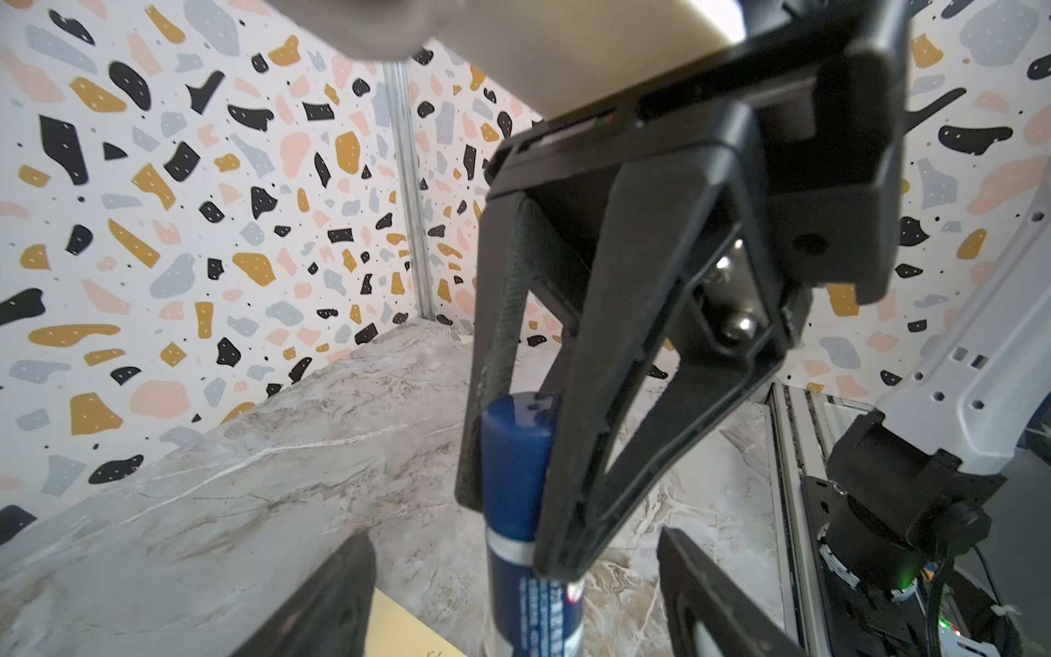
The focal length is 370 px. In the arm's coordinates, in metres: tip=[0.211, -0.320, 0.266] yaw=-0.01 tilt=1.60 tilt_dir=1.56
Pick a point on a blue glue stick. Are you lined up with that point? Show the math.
Blue glue stick: pixel (515, 454)
Going straight down, the gripper lands at: (515, 559)
Gap right in the picture: about 0.001 m
Gap up in the picture: about -0.001 m
Picture right, in the arm's axes = (cos(yaw), sin(yaw)) = (cos(-0.01), sin(-0.01)) = (1.000, -0.010)
Picture up, in the arm's axes = (-sin(yaw), cos(yaw)) = (0.010, 1.000)
Move = gap right * picture right + gap up * picture up = 0.001 * (1.000, -0.010) + (-0.001) * (0.010, 1.000) = (0.001, -0.001) m
Goal = tip + move = (0.211, -0.320) + (0.001, -0.001) = (0.212, -0.321) m
Length of the move = sqrt(0.001^2 + (-0.001)^2) = 0.001 m
Lined up (within 0.02 m)? 0.001 < 0.02, so yes
